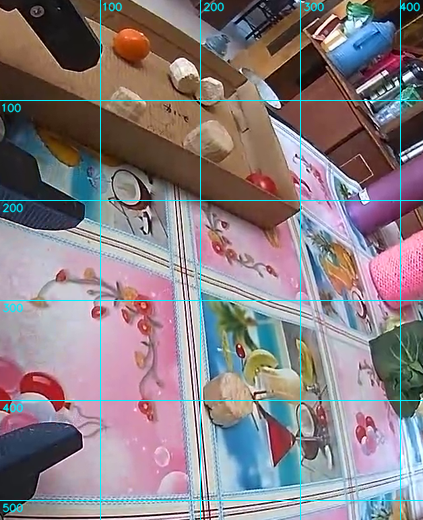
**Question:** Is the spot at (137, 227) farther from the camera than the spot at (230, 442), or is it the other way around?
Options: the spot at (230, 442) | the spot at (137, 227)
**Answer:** the spot at (137, 227)

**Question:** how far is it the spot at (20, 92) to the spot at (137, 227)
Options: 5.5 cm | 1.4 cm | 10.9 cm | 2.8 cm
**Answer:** 10.9 cm

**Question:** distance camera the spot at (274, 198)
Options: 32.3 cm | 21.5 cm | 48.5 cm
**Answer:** 32.3 cm

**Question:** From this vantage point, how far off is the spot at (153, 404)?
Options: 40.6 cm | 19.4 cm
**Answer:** 19.4 cm

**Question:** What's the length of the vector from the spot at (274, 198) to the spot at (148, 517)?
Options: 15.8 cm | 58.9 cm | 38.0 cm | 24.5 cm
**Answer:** 24.5 cm

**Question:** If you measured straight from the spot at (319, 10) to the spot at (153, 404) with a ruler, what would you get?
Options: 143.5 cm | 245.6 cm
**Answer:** 245.6 cm

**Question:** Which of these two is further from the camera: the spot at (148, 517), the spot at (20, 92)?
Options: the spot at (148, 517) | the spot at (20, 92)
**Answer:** the spot at (20, 92)

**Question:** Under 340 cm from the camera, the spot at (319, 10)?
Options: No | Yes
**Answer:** Yes

